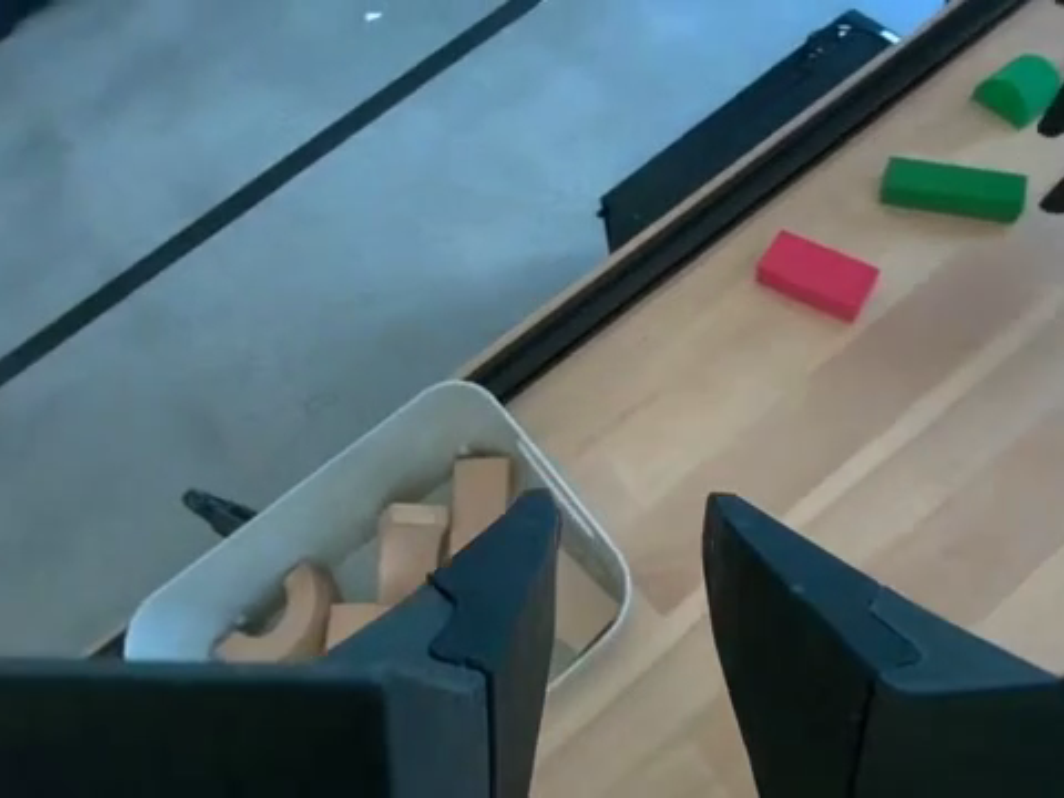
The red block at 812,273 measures 3 cm across.
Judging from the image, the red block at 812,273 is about 6 cm long.
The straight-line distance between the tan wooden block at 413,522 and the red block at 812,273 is 26 cm.
